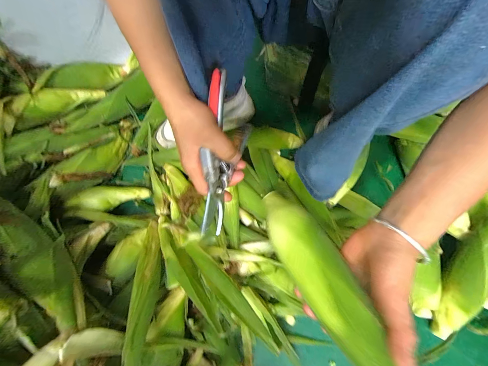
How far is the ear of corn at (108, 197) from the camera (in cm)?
48.1
